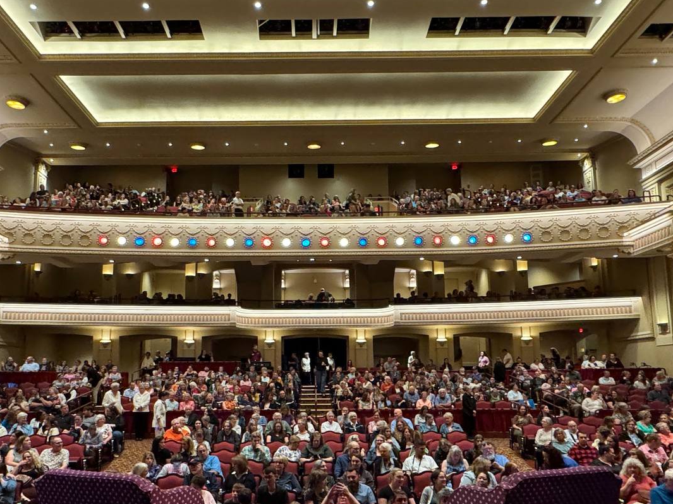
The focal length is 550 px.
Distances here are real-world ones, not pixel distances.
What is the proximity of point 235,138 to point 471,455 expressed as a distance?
1168 cm

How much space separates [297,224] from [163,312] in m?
4.55

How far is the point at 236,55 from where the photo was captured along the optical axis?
11.8m

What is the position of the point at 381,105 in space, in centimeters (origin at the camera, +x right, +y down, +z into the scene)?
(112, -378, 1501)

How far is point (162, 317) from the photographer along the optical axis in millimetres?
15131

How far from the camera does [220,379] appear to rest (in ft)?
38.3

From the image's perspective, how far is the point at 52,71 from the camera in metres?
11.8

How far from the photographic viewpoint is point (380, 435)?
6.80 meters

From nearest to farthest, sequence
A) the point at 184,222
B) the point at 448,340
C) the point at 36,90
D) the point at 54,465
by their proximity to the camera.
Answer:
the point at 54,465, the point at 36,90, the point at 184,222, the point at 448,340

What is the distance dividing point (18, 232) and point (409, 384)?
34.0 feet

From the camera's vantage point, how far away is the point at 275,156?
1770 cm

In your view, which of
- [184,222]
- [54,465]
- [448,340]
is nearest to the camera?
[54,465]

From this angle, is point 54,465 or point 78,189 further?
point 78,189

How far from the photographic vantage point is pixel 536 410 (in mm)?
10186

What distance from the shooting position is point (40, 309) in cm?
1423

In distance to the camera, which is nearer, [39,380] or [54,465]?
[54,465]

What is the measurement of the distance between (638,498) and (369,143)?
43.5 feet

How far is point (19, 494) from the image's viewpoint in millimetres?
4937

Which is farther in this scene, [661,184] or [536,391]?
[661,184]

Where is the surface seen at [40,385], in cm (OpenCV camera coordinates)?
(-664, 301, 1159)

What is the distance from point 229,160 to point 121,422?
10.5 m

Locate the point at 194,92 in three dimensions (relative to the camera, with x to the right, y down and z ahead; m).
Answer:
(-3.56, -3.86, 13.84)

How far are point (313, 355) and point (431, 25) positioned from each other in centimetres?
1041
